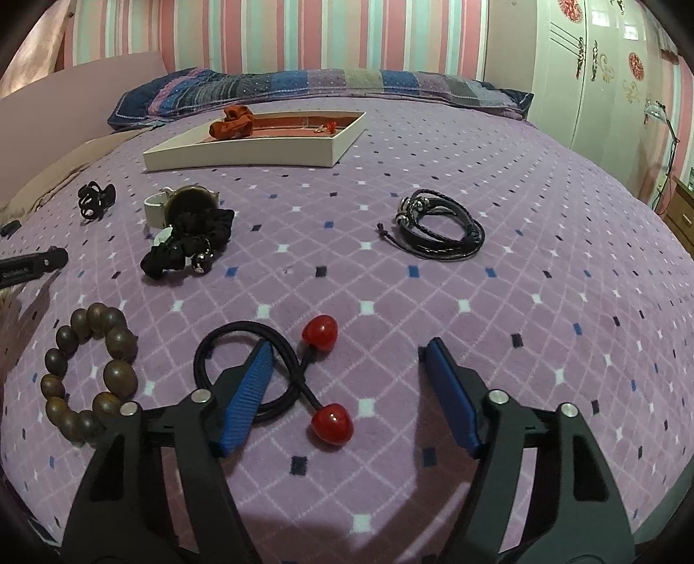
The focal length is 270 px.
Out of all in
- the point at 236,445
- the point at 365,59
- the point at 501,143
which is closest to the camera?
the point at 236,445

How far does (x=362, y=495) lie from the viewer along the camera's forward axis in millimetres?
77

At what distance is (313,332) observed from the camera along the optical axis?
0.111 metres

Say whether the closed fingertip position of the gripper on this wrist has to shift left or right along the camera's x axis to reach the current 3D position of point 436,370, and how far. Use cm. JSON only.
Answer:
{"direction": "right", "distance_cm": 3.5}

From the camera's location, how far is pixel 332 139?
0.863ft

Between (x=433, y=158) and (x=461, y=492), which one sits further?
(x=433, y=158)

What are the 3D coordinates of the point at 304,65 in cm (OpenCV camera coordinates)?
(-27.3, -136.4, 132.6)

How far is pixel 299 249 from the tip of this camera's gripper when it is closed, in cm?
7.2

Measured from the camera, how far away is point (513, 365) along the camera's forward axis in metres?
0.109

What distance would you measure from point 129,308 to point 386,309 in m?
0.157

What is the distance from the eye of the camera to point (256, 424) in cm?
9.4

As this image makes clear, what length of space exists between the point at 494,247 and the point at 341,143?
0.216 meters

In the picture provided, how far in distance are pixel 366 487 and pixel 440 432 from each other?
37 mm

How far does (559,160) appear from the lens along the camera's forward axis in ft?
1.540

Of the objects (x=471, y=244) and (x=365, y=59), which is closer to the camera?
(x=471, y=244)

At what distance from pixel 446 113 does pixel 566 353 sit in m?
0.870

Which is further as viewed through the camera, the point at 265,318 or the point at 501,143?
the point at 501,143

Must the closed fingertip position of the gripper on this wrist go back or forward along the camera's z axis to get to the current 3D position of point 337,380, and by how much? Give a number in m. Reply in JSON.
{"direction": "back", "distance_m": 0.022}

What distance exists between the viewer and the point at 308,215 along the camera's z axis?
199mm

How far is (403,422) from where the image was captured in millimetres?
96

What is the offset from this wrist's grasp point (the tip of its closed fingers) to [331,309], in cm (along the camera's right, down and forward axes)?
(-0.9, -2.0, 0.3)

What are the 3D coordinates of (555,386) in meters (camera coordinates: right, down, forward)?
(0.108, 0.057, 0.099)

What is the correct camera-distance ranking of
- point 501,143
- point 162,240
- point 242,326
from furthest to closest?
point 501,143, point 162,240, point 242,326

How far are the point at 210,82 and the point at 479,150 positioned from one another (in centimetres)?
144.0

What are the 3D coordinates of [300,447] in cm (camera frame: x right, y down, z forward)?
(-1.8, 6.7, 8.9)

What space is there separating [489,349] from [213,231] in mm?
172

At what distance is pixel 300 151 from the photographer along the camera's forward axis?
0.910 feet
